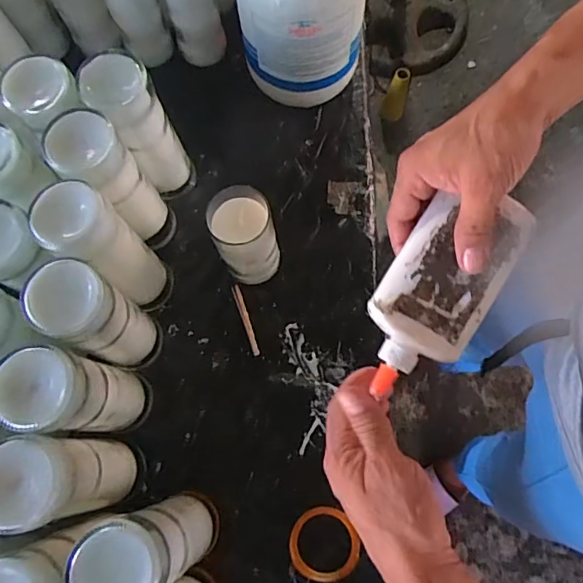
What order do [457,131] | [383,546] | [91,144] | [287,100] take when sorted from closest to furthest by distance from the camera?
[383,546]
[457,131]
[91,144]
[287,100]

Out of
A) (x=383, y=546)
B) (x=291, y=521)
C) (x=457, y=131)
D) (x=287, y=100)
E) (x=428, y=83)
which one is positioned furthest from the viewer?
(x=428, y=83)

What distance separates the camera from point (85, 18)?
0.641 meters

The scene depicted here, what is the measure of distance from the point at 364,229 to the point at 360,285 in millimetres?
76

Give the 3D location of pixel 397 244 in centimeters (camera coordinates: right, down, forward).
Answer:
(8.2, -3.7, 37.6)

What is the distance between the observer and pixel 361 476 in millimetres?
312

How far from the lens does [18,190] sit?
461mm

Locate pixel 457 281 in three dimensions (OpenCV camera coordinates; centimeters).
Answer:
(12.1, -0.7, 35.5)

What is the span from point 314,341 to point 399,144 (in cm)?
98.4

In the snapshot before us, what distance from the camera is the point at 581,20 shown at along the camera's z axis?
31.4cm

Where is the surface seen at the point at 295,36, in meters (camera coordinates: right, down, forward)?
(0.004, -0.285, 0.544)

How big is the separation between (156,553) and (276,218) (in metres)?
0.405

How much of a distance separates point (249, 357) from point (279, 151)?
0.279 meters

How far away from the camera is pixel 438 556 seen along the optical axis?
0.295 meters

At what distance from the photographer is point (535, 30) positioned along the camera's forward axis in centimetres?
146.1

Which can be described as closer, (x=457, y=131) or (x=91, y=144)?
(x=457, y=131)

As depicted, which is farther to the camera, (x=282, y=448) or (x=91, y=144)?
(x=282, y=448)

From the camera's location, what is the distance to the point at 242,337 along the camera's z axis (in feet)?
1.932

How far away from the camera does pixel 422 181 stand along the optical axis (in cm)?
35.1

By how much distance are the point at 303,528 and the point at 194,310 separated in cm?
27.8

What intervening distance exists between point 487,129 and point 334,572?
449 millimetres

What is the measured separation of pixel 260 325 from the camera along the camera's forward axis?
1.943 ft

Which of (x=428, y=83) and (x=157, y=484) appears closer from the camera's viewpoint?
(x=157, y=484)
